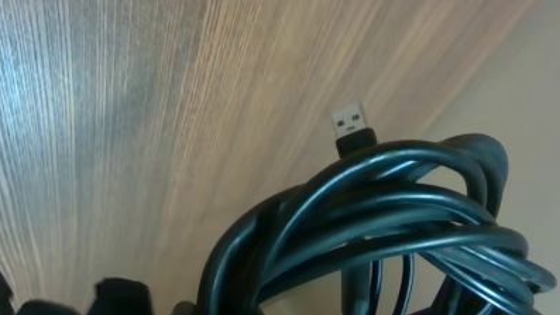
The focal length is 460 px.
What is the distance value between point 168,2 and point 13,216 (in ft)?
0.649

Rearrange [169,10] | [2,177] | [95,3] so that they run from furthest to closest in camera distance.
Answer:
[2,177]
[169,10]
[95,3]

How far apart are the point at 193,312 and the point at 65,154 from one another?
0.800ft

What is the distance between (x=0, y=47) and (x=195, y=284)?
503mm

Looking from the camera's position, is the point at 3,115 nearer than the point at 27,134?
Yes

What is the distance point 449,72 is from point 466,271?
0.444m

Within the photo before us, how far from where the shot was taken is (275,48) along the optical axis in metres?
0.329

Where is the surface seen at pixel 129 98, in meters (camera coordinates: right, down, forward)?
(-0.098, -0.038, 0.286)

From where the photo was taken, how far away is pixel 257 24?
0.300m

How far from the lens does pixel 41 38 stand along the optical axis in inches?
8.61

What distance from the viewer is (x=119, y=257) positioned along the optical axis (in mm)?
454

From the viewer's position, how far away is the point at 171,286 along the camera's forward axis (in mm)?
599

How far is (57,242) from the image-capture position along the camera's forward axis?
0.371 meters

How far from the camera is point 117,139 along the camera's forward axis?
1.021ft

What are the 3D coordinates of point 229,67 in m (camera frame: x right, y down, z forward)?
(-0.036, -0.063, 0.317)

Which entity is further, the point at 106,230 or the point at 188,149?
the point at 106,230

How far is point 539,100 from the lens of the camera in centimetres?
53.0

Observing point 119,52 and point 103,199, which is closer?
point 119,52

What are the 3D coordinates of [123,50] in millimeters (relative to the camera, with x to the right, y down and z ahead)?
(-90, -62, 253)

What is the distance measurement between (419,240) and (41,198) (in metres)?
0.292

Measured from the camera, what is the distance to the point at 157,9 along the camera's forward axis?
245 mm

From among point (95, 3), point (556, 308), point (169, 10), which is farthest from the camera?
point (556, 308)

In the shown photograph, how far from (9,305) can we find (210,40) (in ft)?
1.093
